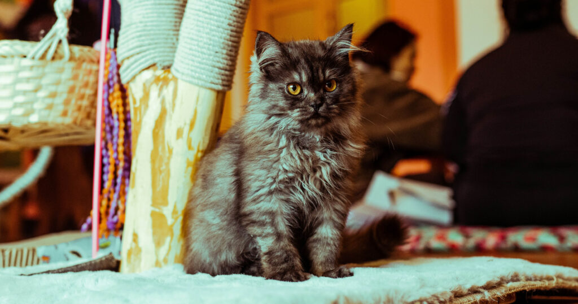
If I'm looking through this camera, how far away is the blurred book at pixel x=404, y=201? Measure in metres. 1.6
